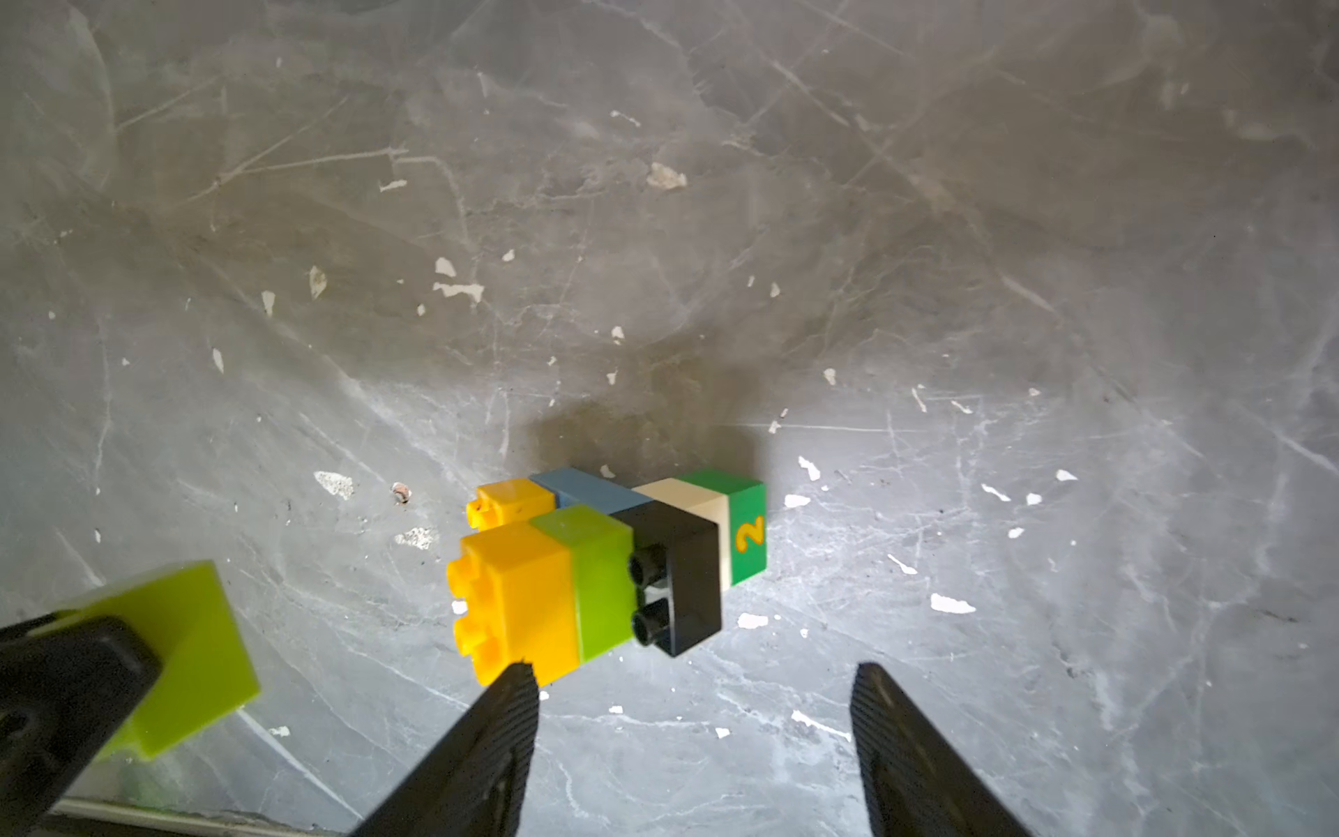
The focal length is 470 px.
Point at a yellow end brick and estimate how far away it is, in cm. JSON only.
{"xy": [509, 501], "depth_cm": 16.4}
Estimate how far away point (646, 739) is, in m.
0.222
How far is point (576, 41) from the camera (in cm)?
18.2
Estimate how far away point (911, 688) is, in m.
0.196
